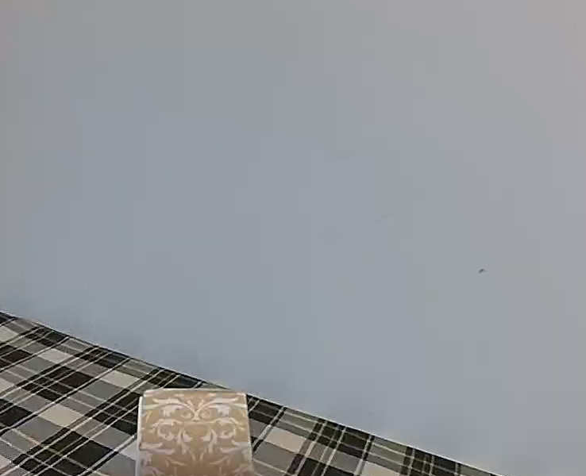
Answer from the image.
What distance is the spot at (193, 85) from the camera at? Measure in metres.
Around 0.369 m.
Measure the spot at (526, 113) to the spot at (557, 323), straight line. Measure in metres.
Around 0.141 m, point to point.
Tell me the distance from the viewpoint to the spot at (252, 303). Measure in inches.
Roughly 14.5 in.
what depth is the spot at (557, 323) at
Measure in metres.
About 0.304 m from the camera.
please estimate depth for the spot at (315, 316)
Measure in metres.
Approximately 0.355 m.
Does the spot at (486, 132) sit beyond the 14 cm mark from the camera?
Yes.
